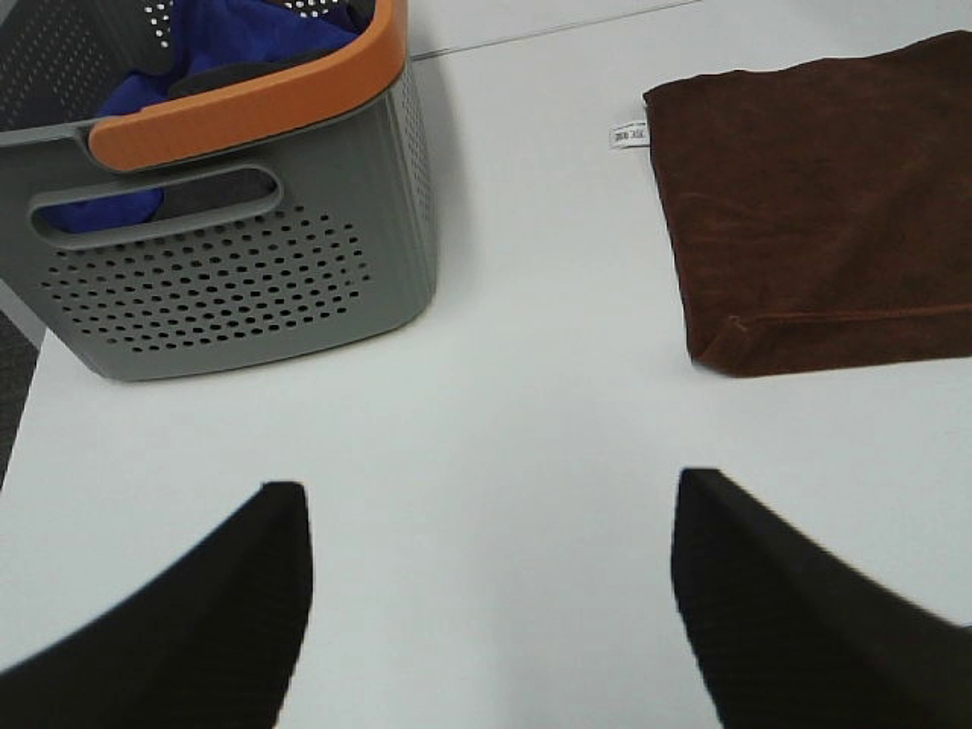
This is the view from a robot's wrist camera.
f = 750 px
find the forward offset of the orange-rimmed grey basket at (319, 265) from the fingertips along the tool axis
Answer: 30.8cm.
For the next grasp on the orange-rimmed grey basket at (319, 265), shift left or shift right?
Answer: Left.
